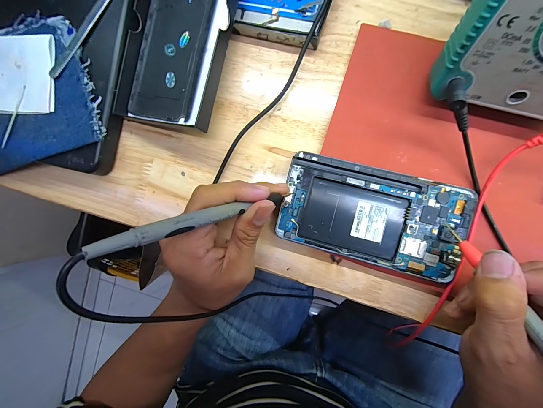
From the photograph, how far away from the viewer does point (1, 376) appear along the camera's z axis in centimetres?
88.2

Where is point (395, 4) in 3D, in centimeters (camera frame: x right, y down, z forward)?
(10.7, -17.1, 21.1)

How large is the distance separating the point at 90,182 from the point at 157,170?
2.98 inches

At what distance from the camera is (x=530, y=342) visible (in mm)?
139

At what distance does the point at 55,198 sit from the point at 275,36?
0.909 ft

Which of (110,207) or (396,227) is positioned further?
(110,207)

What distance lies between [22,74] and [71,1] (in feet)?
0.274

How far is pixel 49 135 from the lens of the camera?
233 millimetres

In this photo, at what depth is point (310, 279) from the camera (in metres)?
0.224

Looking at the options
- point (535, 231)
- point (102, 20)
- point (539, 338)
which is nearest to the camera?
point (539, 338)

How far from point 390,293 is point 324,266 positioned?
6.0 cm

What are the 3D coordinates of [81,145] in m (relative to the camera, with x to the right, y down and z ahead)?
(-0.176, -0.055, 0.227)

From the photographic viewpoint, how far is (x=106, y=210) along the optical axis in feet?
0.834

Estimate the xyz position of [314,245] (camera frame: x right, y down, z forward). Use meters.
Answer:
(0.037, 0.036, 0.210)

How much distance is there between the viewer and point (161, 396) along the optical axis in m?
0.290

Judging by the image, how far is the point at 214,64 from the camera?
196 millimetres

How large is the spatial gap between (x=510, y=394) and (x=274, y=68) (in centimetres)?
28.9

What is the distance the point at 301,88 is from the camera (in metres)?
0.221

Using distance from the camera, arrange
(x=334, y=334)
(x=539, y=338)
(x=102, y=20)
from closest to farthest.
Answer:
(x=539, y=338) → (x=102, y=20) → (x=334, y=334)

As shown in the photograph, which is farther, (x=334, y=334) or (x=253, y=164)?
(x=334, y=334)

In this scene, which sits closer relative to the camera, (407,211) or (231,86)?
(407,211)

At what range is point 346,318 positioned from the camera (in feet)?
1.458

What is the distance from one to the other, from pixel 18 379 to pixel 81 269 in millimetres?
437
